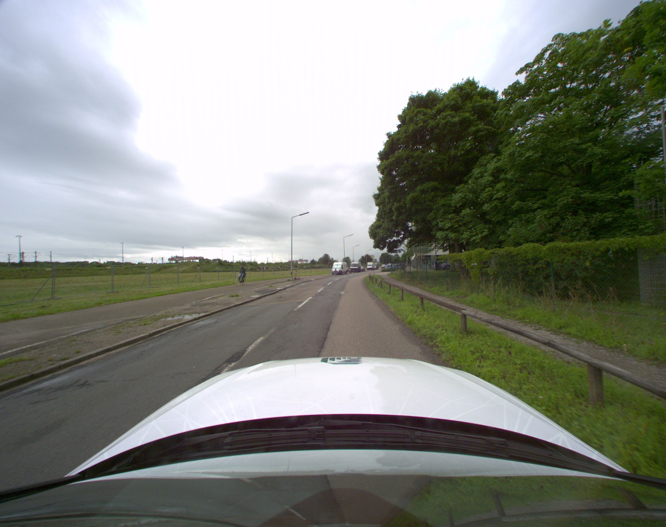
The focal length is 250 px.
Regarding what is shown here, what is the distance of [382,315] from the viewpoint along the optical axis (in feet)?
24.2

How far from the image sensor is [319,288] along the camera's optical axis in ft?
58.8

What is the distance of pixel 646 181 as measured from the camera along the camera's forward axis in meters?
5.50

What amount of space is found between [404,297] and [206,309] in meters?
8.33

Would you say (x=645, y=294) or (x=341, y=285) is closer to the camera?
(x=645, y=294)

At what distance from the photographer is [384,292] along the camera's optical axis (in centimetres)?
1247

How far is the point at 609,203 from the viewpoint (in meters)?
8.68

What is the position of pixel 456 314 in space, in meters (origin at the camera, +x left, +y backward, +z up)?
(-3.31, -6.59, -1.35)

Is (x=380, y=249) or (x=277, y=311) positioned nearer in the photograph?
(x=277, y=311)

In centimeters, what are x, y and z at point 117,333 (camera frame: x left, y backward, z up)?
(562, -668, -180)

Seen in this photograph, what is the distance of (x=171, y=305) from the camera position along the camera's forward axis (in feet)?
38.5

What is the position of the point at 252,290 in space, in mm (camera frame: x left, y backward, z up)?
(6139, -19258, -2018)

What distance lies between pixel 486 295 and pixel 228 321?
8463mm

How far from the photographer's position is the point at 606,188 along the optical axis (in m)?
8.60

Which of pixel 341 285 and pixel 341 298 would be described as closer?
pixel 341 298

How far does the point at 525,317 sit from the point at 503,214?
764 cm

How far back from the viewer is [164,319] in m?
8.74

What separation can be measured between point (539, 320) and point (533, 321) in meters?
0.12

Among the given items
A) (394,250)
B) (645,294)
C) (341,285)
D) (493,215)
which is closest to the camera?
(645,294)

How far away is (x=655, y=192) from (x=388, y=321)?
21.7 feet

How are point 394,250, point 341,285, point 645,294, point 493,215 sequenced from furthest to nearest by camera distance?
1. point 394,250
2. point 341,285
3. point 493,215
4. point 645,294

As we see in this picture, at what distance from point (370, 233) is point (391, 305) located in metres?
17.3

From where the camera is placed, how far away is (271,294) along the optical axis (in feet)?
55.8
